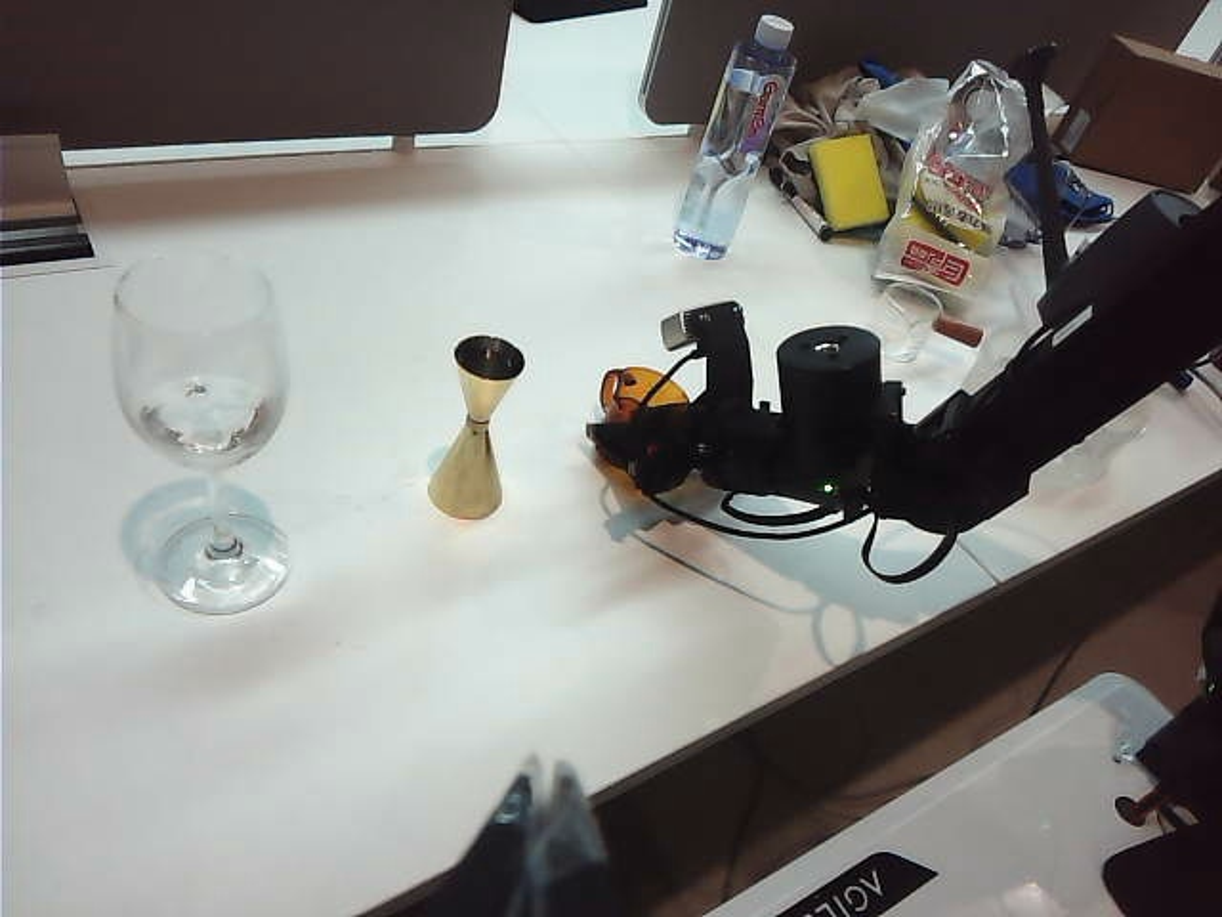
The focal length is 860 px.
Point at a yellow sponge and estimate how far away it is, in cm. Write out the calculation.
Position in the image: (842, 161)
Endpoints: (837, 138), (859, 227)
Apparent size = sqrt((859 - 837)^2 + (227 - 138)^2) = 92 px
True size ≈ 10.6 cm
Depth = focal length * true size / apparent size = 860 * 10.6 / 92 = 99.1 cm
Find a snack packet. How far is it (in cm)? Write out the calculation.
Position in the image: (940, 239)
Endpoints: (925, 284), (994, 68)
Apparent size = sqrt((994 - 925)^2 + (284 - 68)^2) = 227 px
True size ≈ 26.7 cm
Depth = focal length * true size / apparent size = 860 * 26.7 / 227 = 101.2 cm
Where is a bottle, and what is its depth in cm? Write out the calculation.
Position in the image: (760, 65)
Endpoints: (708, 126), (764, 146)
Apparent size = sqrt((764 - 708)^2 + (146 - 126)^2) = 59 px
True size ≈ 5.8 cm
Depth = focal length * true size / apparent size = 860 * 5.8 / 59 = 84.5 cm
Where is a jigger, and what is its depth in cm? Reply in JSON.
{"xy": [464, 488], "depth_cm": 59.3}
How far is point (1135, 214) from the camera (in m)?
0.85
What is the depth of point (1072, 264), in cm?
92.2
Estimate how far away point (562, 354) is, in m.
0.76
